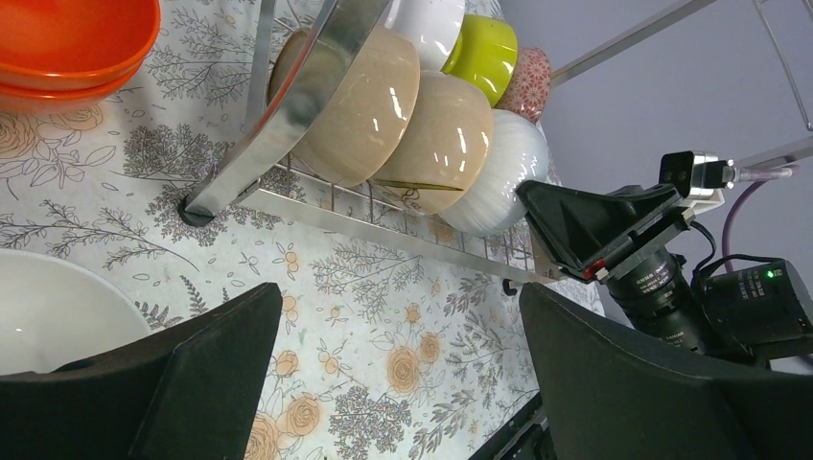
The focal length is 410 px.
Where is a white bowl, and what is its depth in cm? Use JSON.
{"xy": [489, 210], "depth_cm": 34.4}
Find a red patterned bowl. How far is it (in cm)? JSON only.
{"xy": [523, 100], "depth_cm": 42.4}
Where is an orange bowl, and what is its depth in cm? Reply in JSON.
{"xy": [75, 42], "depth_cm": 21.7}
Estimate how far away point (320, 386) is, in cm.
31.4
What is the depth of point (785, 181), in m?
0.600
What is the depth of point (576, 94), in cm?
76.9
